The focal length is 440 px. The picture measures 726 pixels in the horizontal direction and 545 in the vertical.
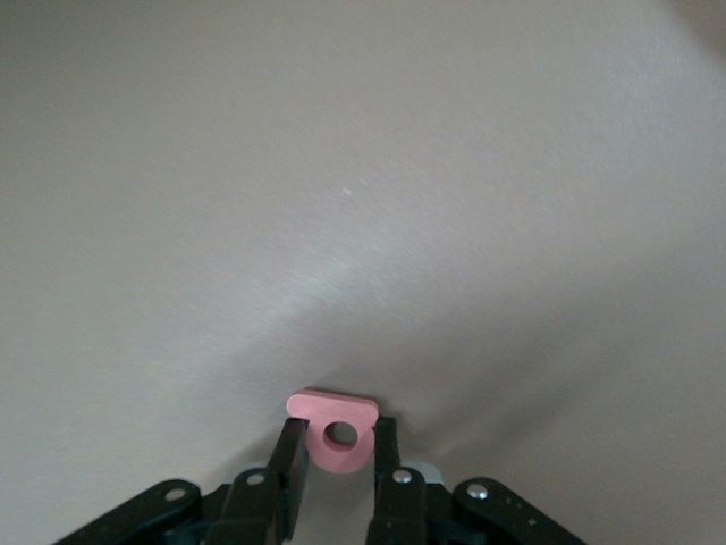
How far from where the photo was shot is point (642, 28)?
17.9cm

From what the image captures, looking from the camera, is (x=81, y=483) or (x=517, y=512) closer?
(x=517, y=512)

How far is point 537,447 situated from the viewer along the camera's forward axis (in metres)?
0.162

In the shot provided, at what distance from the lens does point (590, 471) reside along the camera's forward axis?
16.0cm

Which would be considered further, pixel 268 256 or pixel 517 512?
pixel 268 256

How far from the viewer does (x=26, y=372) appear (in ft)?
0.561

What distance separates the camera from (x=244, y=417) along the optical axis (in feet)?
0.546

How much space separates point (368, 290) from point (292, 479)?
0.072 m

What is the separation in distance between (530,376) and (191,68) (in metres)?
0.185

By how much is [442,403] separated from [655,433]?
0.259ft

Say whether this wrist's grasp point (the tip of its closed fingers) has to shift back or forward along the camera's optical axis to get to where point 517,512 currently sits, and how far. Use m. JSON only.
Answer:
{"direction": "back", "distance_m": 0.063}

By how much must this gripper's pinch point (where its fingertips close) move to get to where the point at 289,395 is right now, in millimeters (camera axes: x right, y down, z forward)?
(-19, -17, 2)

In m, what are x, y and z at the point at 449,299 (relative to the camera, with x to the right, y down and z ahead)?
(0.032, 0.008, 0.169)

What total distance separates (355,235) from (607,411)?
11.5 centimetres

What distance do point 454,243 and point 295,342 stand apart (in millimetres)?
72

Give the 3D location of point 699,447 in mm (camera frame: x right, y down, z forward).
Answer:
(122, 62, 160)

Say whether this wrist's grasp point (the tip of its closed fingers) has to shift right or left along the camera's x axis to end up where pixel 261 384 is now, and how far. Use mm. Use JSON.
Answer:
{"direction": "left", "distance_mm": 30}

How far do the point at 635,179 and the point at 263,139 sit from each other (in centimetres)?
14.9

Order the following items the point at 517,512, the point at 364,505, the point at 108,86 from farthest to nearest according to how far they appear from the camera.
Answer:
the point at 108,86 > the point at 364,505 > the point at 517,512

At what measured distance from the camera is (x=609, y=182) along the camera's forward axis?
0.172 meters

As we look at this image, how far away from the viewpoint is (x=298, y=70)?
181 millimetres

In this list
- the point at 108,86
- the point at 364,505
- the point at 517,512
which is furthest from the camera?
the point at 108,86

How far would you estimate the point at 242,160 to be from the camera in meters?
0.177

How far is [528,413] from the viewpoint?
16.3 cm

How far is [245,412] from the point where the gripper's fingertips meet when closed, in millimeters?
37

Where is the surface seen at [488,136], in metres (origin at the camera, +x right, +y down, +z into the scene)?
(0.049, -0.056, 0.176)

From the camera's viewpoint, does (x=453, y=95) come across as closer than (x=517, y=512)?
No
